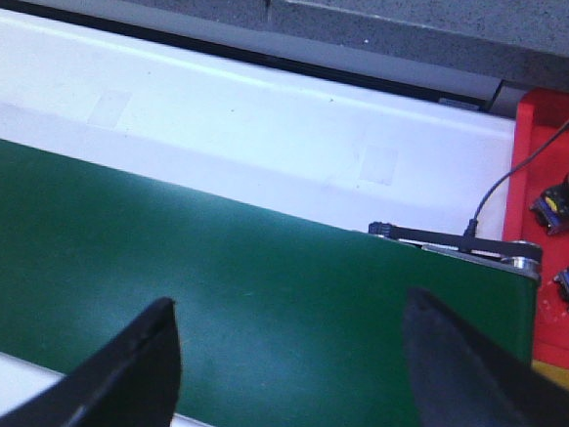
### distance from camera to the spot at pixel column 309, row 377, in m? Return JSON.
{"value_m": 0.30}

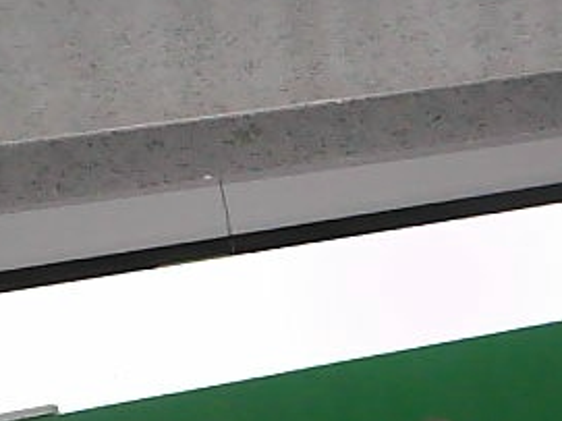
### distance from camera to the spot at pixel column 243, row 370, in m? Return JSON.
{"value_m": 0.55}

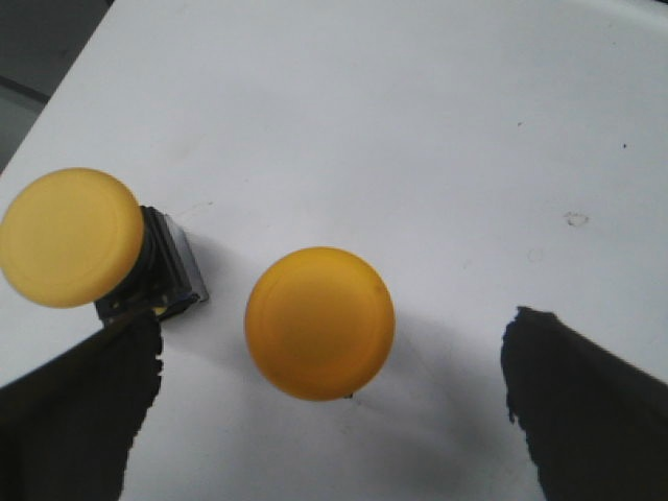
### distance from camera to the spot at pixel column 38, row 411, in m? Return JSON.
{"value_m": 0.07}

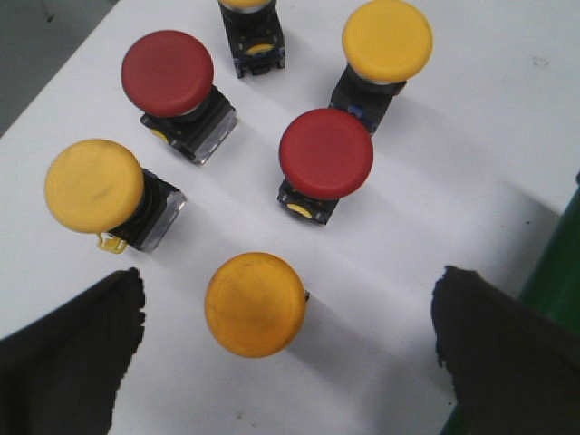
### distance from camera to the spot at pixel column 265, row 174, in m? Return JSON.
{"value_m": 0.25}

